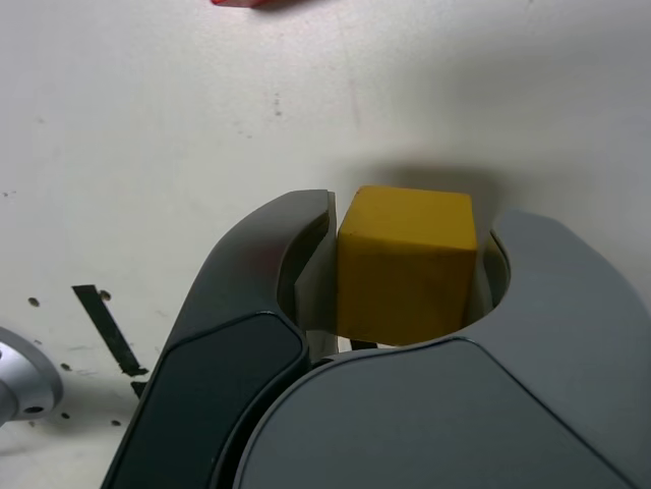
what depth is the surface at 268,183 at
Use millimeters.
About 217 millimeters.
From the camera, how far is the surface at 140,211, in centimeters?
Close to 24.0 centimeters.
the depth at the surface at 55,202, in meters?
Around 0.247 meters.
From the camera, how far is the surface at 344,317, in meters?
That's 0.122 meters.
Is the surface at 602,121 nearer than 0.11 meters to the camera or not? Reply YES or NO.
NO
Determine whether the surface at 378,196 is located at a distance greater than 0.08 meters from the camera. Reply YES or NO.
YES
